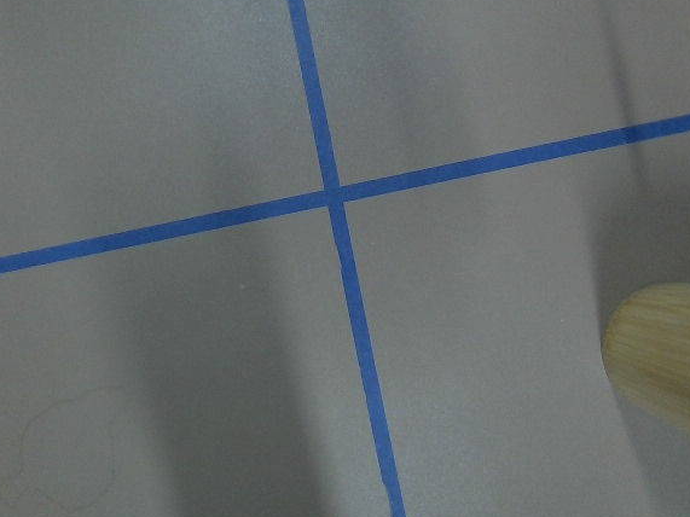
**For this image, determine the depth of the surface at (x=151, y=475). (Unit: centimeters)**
Roughly 35.5 cm

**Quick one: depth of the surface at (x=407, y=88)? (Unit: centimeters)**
Roughly 34.7 cm

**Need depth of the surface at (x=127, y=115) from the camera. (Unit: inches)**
Roughly 14.0 in

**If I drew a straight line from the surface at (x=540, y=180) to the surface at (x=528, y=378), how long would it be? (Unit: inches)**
Roughly 4.8 in

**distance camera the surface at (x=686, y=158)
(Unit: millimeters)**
Roughly 340 mm

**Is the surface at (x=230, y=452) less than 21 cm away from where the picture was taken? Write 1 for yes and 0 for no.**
0

